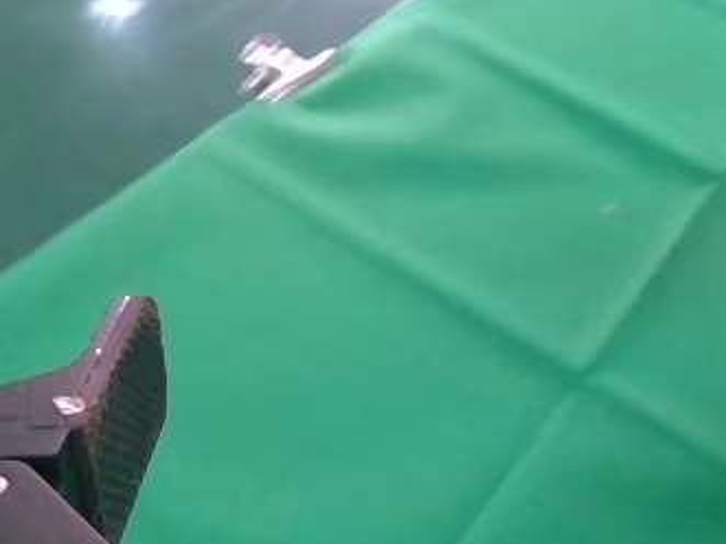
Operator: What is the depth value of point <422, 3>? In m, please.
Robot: 0.879 meters.
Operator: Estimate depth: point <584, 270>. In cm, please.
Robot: 70.0 centimeters.
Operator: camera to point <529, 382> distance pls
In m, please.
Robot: 0.626 meters.
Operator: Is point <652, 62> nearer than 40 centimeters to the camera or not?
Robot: No.
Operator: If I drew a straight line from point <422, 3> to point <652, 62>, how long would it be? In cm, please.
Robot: 22.3 centimeters.
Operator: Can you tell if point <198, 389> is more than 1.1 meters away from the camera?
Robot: No.
